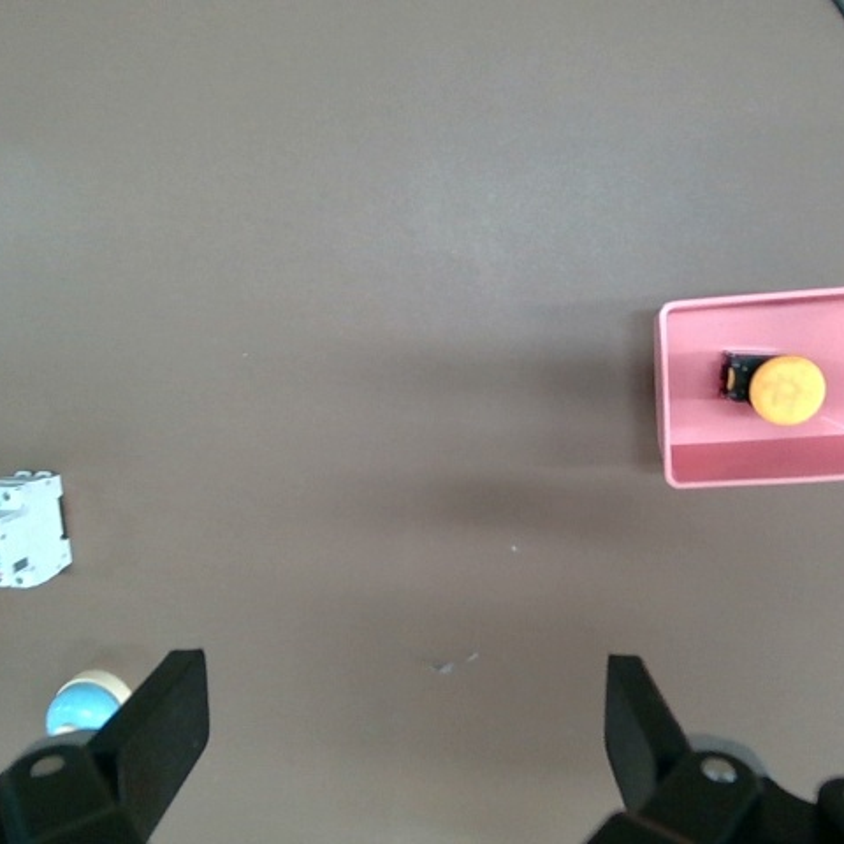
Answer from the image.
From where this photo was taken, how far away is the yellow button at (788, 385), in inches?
14.7 inches.
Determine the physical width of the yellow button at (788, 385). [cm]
4.0 centimetres.
